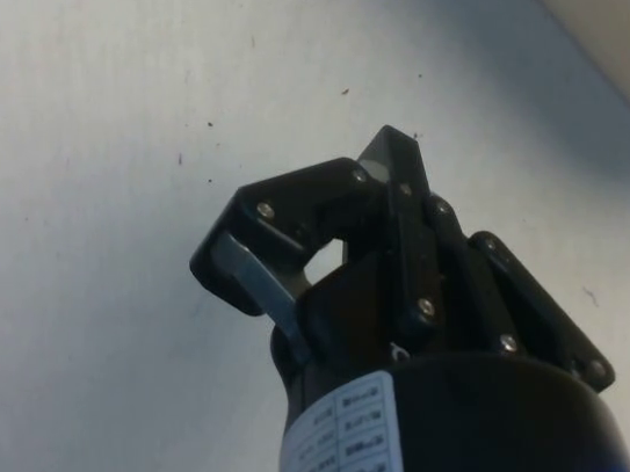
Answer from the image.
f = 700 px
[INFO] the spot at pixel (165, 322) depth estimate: 391 millimetres
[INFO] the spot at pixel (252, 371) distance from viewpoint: 403 millimetres
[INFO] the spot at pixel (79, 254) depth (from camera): 377 millimetres
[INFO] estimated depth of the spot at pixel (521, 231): 403 millimetres
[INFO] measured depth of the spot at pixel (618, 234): 410 millimetres
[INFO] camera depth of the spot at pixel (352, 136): 381 millimetres
